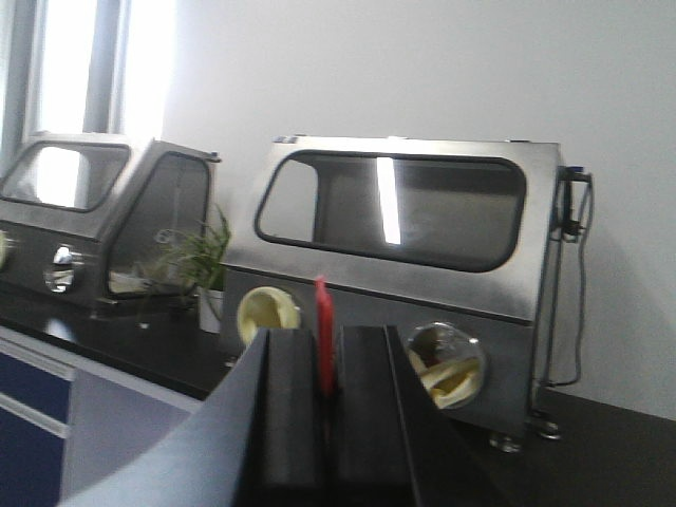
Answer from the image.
- What's the straight distance from point (269, 402) over to point (569, 198) in mm?
- 1077 millimetres
- How far from the camera would you say point (569, 198) is in mm?
- 1048 millimetres
- Point (240, 104) or point (493, 463): which one is nearer the camera?
- point (493, 463)
- Please report the distance between the lens and point (562, 277). Use mm.
- 1343 millimetres
- Depth reading at point (434, 448) in mm?
- 85 millimetres
- Depth to point (652, 115), please. Use mm.
- 1287 millimetres
- What is the depth value of point (269, 402) in mm?
- 97 millimetres
